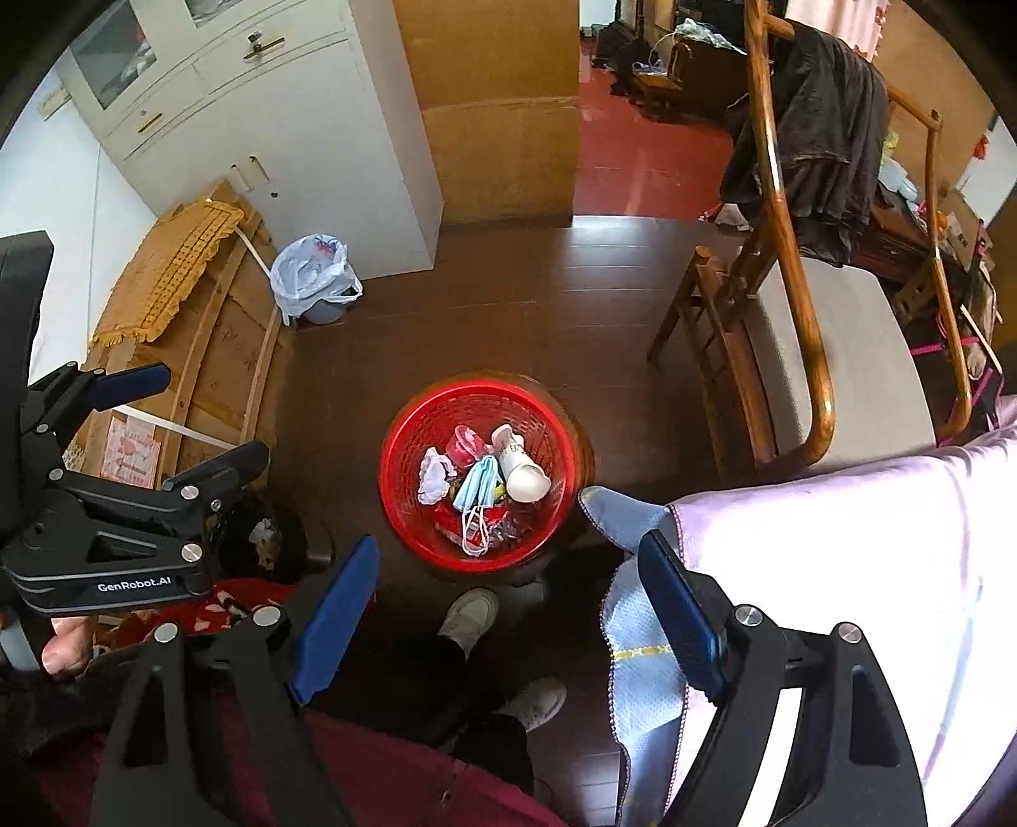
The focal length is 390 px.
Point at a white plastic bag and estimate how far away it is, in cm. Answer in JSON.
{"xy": [312, 259], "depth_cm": 104.5}
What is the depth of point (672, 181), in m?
1.646
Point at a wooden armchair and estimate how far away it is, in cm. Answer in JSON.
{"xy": [789, 337], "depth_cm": 51.7}
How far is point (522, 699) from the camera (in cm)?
75.1
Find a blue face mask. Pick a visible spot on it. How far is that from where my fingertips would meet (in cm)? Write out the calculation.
Where the fingertips would meet: pixel (514, 542), depth ≈ 12.9 cm
Blue face mask: pixel (482, 481), depth ≈ 45.1 cm
Ahead = object depth - fingertip depth = 45.1 - 12.9 = 32.2 cm
Right of the fingertips ≈ -3.5 cm
Down from the fingertips ≈ 1.8 cm
Total distance = √(ahead² + right² + down²) = √(32.2² + (-3.5)² + 1.8²) = 32.4 cm
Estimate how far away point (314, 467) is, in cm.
101.0
